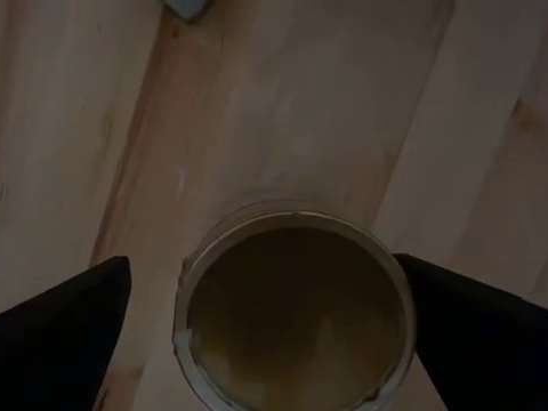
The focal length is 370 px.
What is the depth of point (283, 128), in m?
0.190
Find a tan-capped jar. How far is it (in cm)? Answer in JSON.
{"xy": [296, 307], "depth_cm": 9.2}
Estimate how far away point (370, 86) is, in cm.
18.6
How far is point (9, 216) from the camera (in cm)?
20.1
